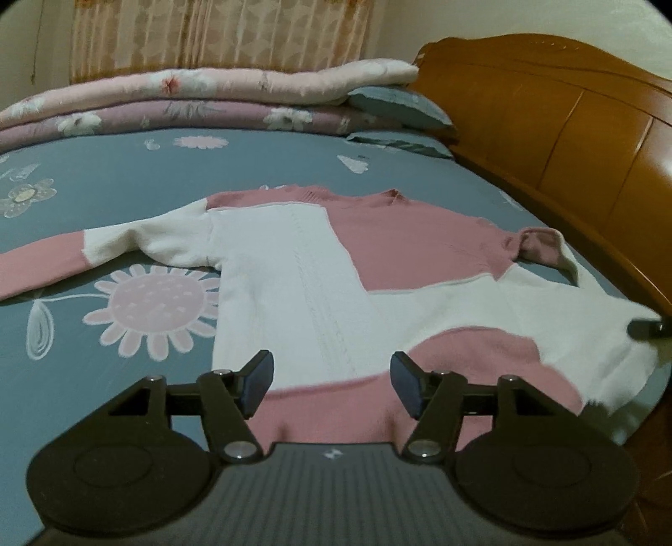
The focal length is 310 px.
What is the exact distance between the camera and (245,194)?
438mm

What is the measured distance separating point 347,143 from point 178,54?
1.754 metres

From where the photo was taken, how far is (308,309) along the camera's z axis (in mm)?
283

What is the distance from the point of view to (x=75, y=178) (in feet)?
1.422

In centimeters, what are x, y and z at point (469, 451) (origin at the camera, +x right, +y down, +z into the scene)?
(2.7, 3.3, 5.1)

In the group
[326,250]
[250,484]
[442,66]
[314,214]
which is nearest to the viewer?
[250,484]

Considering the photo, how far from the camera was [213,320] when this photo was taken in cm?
25.4

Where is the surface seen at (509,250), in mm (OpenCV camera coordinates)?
(295, -54, 459)

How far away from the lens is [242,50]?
169.0 cm

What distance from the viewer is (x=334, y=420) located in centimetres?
19.7

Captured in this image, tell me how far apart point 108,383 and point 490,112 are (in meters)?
1.219

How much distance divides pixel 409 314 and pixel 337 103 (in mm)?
922

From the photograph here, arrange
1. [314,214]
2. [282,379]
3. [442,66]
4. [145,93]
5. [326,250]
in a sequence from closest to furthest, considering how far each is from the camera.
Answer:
[282,379]
[326,250]
[314,214]
[145,93]
[442,66]

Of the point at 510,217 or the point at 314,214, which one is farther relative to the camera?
the point at 510,217

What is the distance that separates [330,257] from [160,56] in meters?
2.321

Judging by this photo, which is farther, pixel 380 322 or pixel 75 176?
pixel 75 176

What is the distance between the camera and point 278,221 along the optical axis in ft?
1.315

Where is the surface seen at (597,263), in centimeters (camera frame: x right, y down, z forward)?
(64.0, -4.8, 55.0)

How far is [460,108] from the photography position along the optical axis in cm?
103.4

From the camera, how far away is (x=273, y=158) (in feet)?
2.135

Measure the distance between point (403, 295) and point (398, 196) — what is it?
0.914 feet

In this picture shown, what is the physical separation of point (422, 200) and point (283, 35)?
2001mm

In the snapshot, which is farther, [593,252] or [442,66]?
[442,66]
